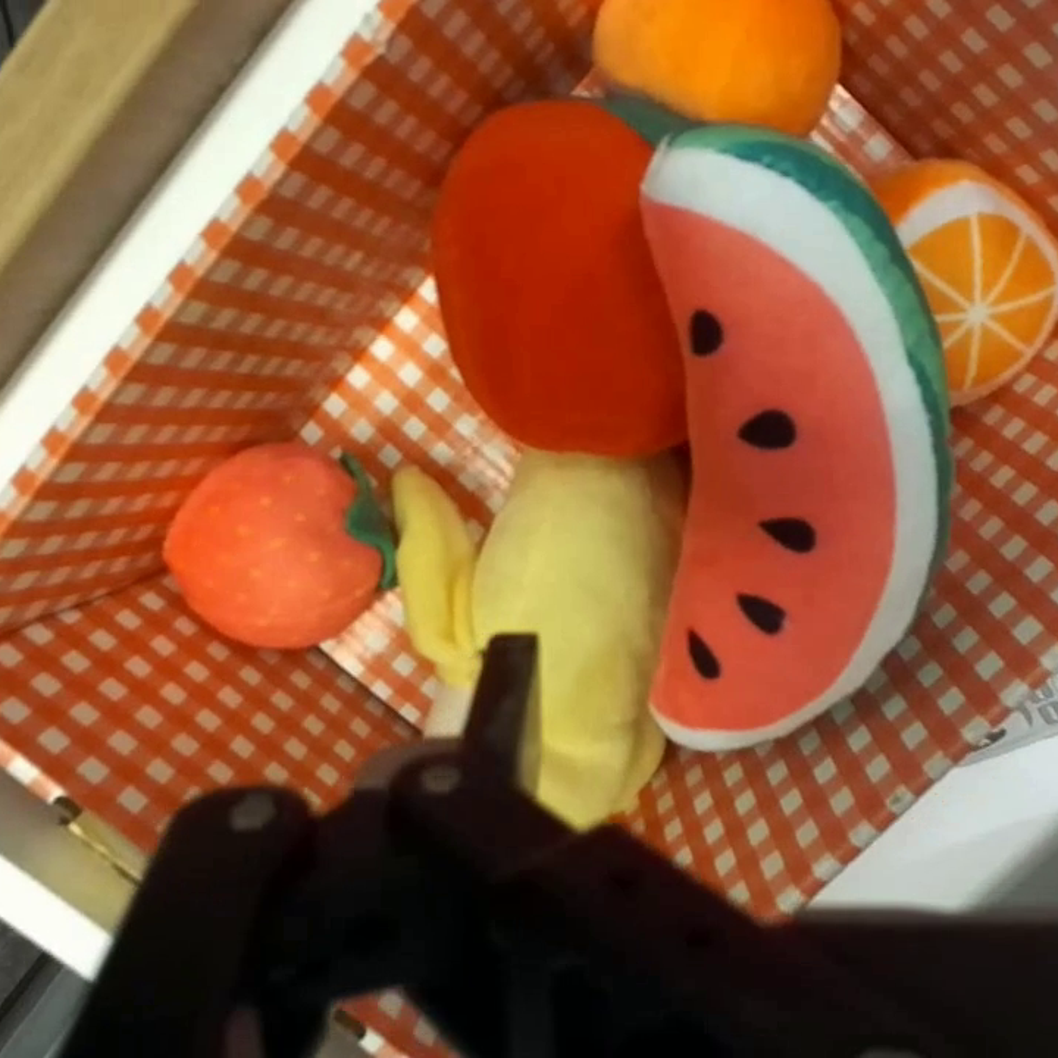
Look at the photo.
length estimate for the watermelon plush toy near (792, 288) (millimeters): 121
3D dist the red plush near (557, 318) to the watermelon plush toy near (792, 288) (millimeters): 58
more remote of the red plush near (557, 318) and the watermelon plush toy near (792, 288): red plush
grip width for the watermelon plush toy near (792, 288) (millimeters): 50
